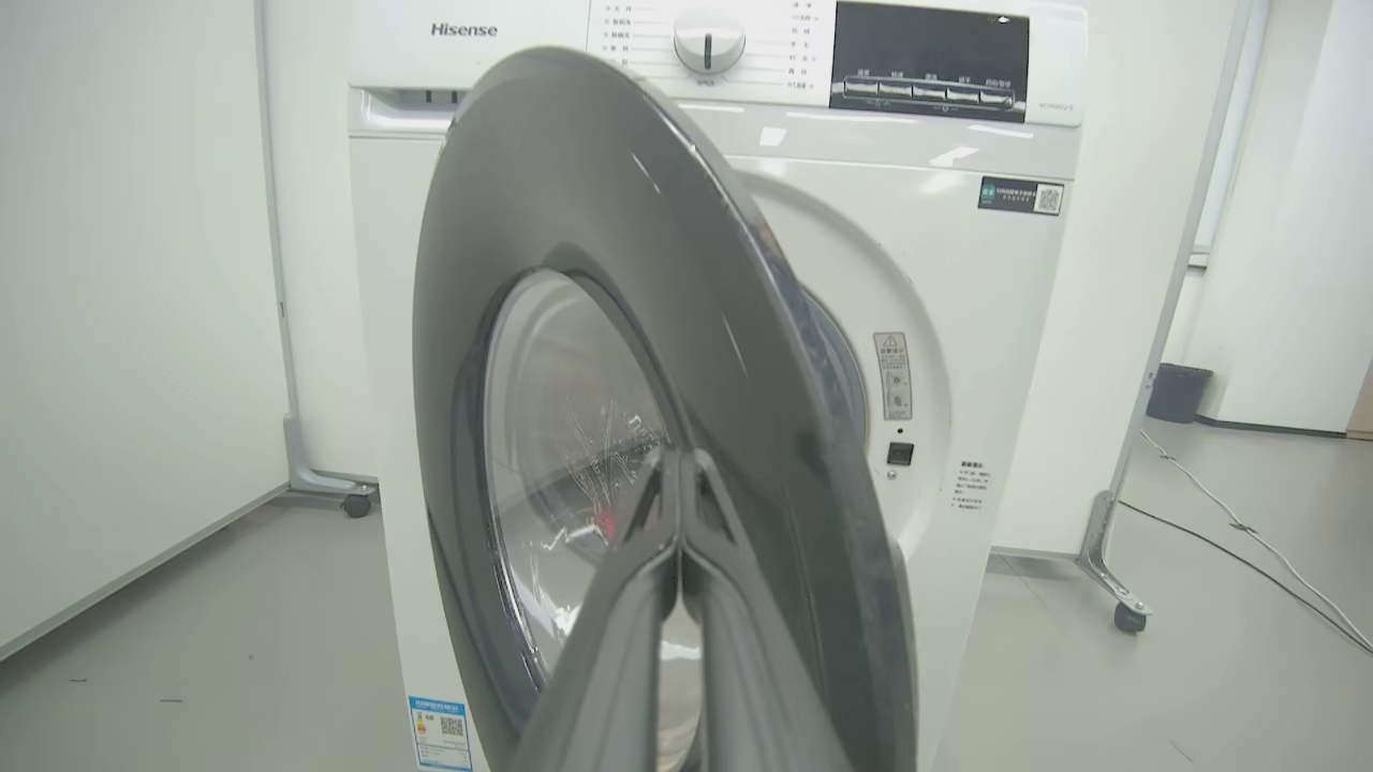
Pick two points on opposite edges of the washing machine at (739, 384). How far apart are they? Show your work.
Physical size ≈ 57.9 cm
Edges: (371, 384), (1029, 384)
Size in pixels = 1029 - 371 = 658 px
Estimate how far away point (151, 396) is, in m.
0.836
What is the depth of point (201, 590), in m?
0.905
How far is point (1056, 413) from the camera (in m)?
1.047
